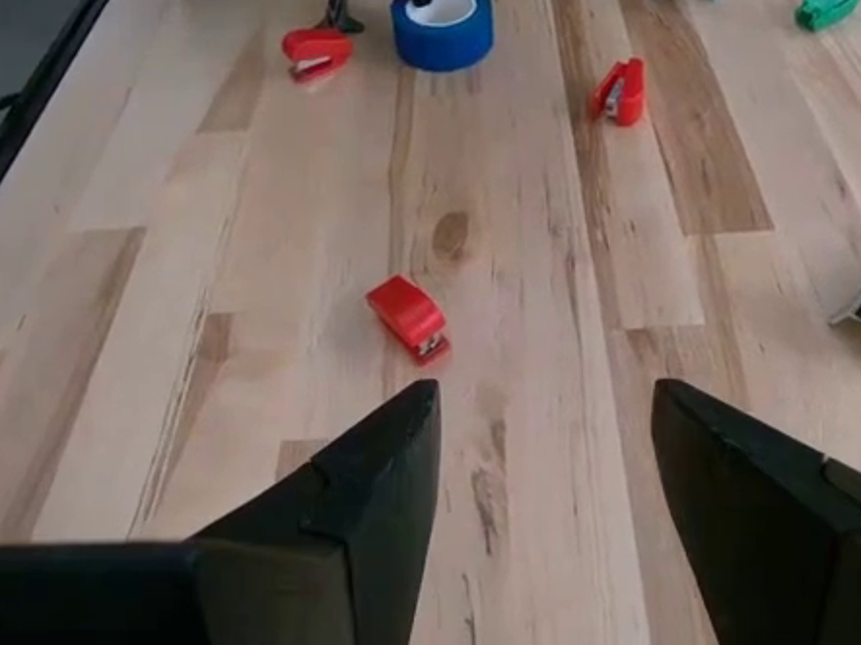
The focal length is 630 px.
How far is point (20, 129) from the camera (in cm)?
36.8
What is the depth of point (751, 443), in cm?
7.9
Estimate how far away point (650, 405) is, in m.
0.248
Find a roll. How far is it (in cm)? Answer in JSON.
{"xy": [442, 32], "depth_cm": 36.7}
